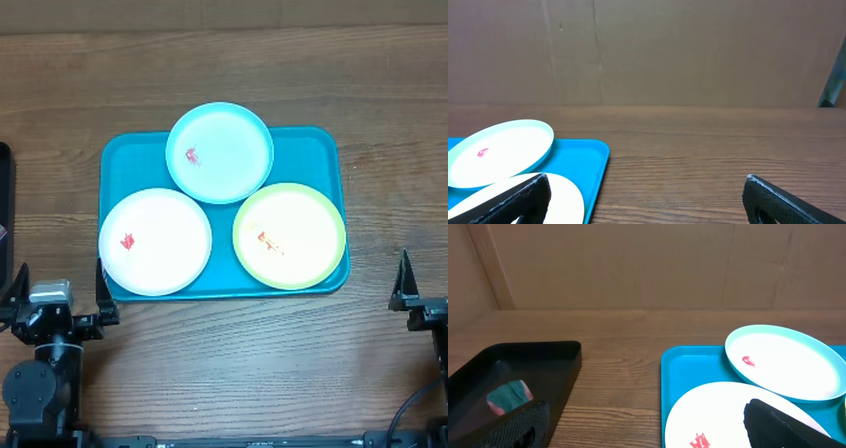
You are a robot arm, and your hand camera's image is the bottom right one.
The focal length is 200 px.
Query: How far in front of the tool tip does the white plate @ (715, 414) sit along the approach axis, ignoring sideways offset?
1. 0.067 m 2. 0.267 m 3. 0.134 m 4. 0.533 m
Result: 3.
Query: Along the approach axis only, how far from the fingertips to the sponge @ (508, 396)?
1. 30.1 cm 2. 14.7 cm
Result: 2.
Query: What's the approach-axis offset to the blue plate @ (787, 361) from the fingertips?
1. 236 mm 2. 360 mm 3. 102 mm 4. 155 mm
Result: 1.
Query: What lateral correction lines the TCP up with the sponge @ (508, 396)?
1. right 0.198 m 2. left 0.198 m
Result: 2.
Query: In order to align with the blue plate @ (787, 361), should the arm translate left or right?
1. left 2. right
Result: 2.
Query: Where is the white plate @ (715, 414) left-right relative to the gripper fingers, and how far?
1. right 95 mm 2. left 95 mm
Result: 1.
